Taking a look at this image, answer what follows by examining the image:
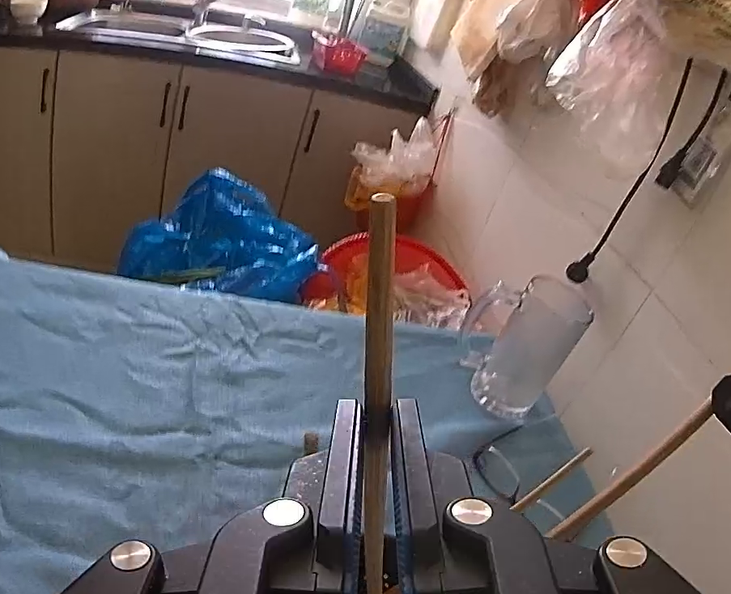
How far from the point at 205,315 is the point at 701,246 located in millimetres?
599

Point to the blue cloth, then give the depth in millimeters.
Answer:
(99, 409), 379 millimeters

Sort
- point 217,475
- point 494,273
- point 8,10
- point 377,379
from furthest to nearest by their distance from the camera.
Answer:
point 8,10 > point 494,273 > point 217,475 > point 377,379

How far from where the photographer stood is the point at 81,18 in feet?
3.953

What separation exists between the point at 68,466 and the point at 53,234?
131.7 cm

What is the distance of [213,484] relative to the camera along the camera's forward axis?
0.368m

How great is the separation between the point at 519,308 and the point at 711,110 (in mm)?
377

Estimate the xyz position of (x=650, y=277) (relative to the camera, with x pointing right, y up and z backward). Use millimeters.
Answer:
(388, 24, -600)

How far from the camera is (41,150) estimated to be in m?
1.185

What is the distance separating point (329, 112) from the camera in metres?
1.317

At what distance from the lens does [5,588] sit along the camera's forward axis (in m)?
0.228

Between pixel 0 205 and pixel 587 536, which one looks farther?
pixel 0 205

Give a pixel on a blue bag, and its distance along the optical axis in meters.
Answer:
[218, 239], 0.850 meters

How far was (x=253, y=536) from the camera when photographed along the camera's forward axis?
7.1 cm

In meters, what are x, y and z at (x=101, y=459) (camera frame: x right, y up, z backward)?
(-0.212, -0.131, -0.345)

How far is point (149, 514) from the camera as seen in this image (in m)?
0.325

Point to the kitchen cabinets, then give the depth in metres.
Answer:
(99, 134), 1.204 metres

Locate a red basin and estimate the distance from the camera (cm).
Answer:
(419, 256), 99.8 cm

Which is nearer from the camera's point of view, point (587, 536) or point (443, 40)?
point (587, 536)

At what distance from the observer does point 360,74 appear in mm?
1394

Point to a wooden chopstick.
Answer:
(380,296)

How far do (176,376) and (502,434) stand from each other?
0.343 metres
